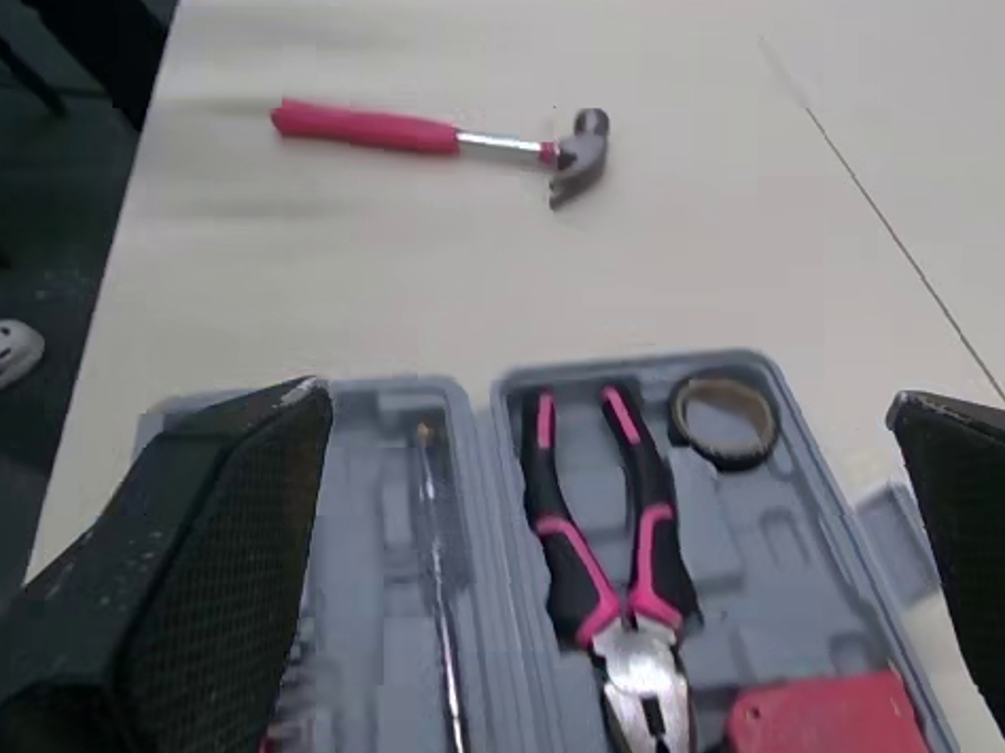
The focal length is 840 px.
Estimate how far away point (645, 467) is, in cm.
30.2
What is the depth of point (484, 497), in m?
0.291
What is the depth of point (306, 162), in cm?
45.2
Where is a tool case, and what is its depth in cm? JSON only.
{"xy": [804, 580], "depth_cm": 28.6}
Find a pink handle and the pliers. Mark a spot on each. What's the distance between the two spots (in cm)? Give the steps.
Pink handle: pixel (295, 117), depth ≈ 45.0 cm
Pliers: pixel (630, 633), depth ≈ 26.0 cm
Gap in the image plane ≈ 26.9 cm
Depth gap = 45.0 − 26.0 = 19.0 cm
Distance = √(gap in the image plane² + depth gap²) = √(26.9² + 19.0²) = 32.9 cm
